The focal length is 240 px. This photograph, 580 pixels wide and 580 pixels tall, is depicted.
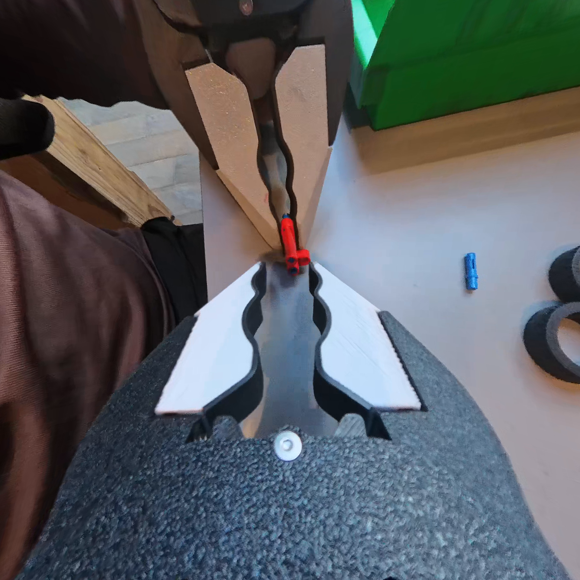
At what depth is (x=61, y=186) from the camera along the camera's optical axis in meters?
0.52

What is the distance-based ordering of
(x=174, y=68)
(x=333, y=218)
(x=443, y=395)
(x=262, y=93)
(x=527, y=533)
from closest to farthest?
(x=527, y=533) → (x=443, y=395) → (x=174, y=68) → (x=262, y=93) → (x=333, y=218)

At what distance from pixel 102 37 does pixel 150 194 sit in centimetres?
68.0

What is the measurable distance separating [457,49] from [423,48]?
2.2 cm

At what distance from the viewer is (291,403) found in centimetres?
14.4

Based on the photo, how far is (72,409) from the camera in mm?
169

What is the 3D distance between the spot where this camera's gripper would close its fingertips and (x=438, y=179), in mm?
129

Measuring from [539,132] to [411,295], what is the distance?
0.533 feet

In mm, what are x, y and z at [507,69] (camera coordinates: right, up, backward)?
(145, 147, -162)

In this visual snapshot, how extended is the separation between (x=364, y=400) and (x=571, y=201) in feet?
0.70

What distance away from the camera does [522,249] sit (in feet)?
0.51

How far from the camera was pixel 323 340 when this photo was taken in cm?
8.4

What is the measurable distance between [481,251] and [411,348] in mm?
124

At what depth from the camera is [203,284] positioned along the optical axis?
0.965 feet

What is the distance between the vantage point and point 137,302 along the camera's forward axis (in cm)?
22.6

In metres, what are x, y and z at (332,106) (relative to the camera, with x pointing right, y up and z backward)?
(0.021, 0.091, -0.120)

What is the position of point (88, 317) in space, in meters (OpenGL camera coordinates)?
(-0.157, -0.022, -0.190)

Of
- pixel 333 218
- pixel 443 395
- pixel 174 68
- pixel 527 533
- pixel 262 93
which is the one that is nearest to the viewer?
pixel 527 533

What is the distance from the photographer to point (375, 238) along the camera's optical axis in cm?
16.9

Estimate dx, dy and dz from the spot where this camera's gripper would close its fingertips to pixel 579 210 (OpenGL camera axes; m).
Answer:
(0.190, 0.038, -0.007)

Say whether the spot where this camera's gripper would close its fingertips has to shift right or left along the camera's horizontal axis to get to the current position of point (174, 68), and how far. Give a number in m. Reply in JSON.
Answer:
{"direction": "left", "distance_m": 0.051}

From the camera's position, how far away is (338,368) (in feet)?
0.24

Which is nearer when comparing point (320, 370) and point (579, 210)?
point (320, 370)

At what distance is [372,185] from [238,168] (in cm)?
10.5

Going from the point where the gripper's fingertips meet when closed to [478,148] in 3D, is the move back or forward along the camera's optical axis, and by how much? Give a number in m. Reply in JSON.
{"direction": "forward", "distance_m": 0.029}

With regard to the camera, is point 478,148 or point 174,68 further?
point 478,148

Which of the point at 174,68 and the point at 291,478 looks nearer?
the point at 291,478
